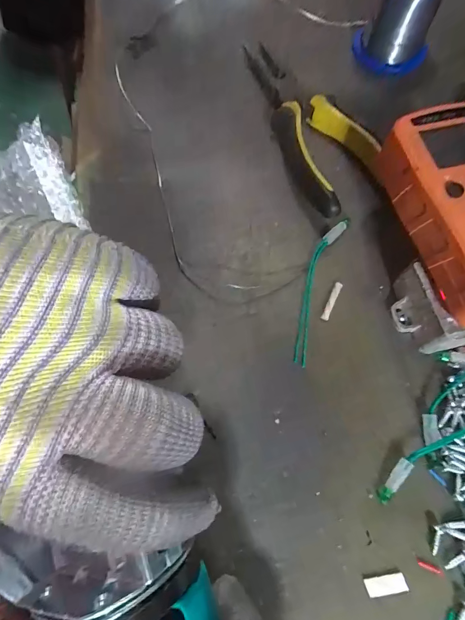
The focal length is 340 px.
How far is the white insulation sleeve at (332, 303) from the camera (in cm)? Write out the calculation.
Opposite edges: (340, 282), (323, 321)
True size ≈ 2.7 cm
Size in pixels = √((340 − 323)² + (321 − 282)²) = 43 px
Distance = focal length × true size ÷ size in pixels = 340 × 2.7 ÷ 43 = 21.3 cm
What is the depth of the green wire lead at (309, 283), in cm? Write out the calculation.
Opposite edges: (337, 223), (295, 363)
True size ≈ 9.6 cm
Size in pixels = √((337 − 295)² + (363 − 223)²) = 146 px
Distance = focal length × true size ÷ size in pixels = 340 × 9.6 ÷ 146 = 22.4 cm
